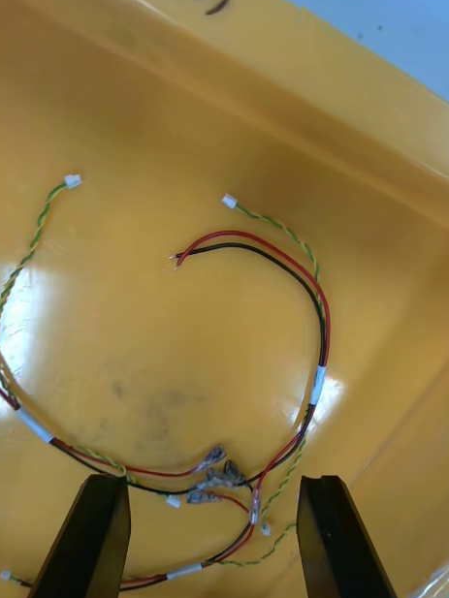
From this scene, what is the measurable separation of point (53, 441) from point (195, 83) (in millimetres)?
178

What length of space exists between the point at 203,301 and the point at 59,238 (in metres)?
0.07

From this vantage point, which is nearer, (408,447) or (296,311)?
(296,311)

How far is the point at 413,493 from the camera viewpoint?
20.2cm

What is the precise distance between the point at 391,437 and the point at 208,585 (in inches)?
6.51

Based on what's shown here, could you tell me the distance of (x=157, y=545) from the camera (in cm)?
23.7

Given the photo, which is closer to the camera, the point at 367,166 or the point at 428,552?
the point at 367,166

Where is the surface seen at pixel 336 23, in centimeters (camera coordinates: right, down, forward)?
(4.1, -10.2, 14.2)

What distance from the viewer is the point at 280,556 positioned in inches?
10.01

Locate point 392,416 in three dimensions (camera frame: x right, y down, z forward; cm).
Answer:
(9.4, 6.6, 21.5)

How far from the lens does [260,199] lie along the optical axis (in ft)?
0.53

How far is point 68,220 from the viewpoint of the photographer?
0.16 meters

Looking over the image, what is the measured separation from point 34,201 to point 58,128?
0.03 metres

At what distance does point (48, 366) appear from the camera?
181mm

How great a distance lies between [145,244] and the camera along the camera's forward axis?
0.535 ft

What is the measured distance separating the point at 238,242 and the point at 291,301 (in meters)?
0.04

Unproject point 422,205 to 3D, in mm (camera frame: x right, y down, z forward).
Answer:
(87, -41, 169)

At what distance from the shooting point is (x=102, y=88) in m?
0.14

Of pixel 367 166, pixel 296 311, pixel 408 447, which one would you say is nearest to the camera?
pixel 367 166

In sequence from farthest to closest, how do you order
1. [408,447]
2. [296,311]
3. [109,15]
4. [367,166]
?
[408,447]
[296,311]
[367,166]
[109,15]

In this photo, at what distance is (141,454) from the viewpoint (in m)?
0.21

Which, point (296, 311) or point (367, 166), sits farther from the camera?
point (296, 311)

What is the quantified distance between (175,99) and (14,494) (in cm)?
22.1
